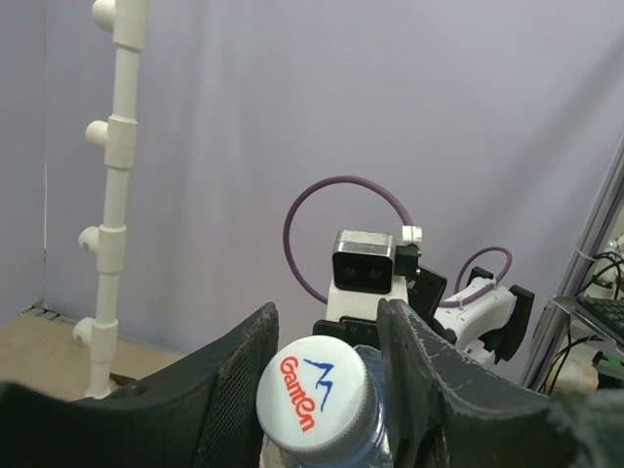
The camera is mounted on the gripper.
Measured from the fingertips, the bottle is 0.048 m away.
